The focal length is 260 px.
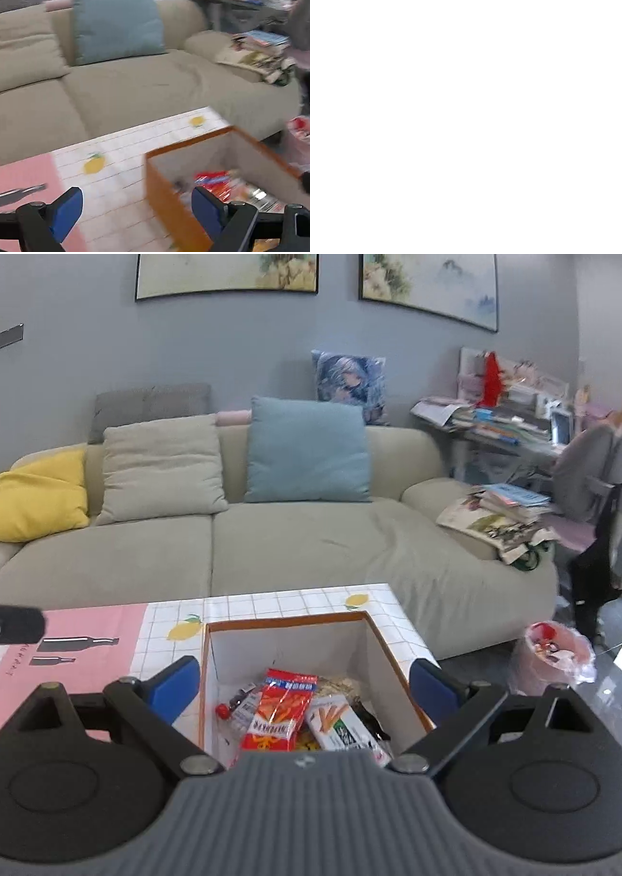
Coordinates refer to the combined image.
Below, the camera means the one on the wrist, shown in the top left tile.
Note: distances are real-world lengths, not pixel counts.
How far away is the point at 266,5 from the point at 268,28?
26.0 cm

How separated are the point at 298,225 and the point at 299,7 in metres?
1.39

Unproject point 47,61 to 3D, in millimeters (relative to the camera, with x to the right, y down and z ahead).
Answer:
(-455, -277, 1019)

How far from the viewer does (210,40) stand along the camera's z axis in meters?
1.38

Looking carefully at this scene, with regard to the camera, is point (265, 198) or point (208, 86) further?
point (208, 86)

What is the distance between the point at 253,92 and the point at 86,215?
819 millimetres

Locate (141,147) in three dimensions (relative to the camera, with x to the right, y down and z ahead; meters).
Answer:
(-0.034, 0.054, 0.662)

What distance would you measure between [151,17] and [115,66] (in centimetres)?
35.7

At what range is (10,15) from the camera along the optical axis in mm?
984

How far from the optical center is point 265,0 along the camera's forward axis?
1.16 metres

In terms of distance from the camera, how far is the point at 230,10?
1625mm

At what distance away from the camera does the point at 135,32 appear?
1215 millimetres

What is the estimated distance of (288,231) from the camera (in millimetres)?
73

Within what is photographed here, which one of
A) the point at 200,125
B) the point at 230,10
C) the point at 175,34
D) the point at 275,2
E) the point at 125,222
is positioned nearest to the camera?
the point at 125,222

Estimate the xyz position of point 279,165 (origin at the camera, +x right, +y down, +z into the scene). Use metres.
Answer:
(0.227, 0.071, 0.432)

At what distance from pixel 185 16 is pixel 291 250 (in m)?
1.60

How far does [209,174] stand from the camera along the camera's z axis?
0.46 metres

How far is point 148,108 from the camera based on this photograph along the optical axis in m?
0.83

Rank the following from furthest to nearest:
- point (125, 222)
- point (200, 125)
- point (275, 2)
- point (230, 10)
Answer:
1. point (230, 10)
2. point (275, 2)
3. point (200, 125)
4. point (125, 222)

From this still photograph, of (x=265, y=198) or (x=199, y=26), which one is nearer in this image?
(x=265, y=198)

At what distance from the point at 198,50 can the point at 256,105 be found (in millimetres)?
536

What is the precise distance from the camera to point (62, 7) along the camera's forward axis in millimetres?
1239

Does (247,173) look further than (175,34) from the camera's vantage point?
No
